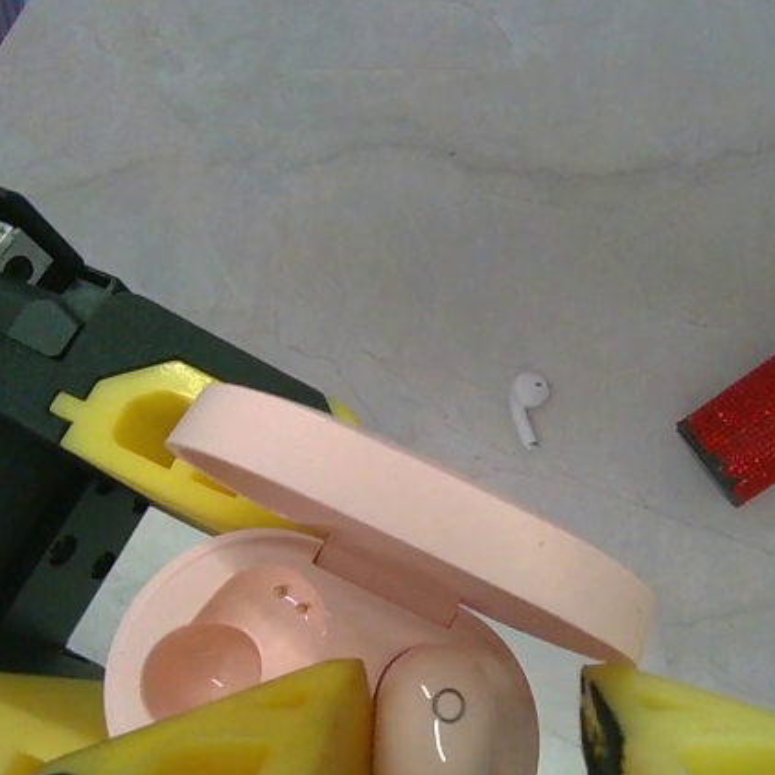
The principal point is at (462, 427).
Suppose the fingertips of the gripper sit at the origin. Along the camera axes, x right, y down, z forward, where is the pink earbud, in centimetres? (-0.5, 0.2, -0.5)
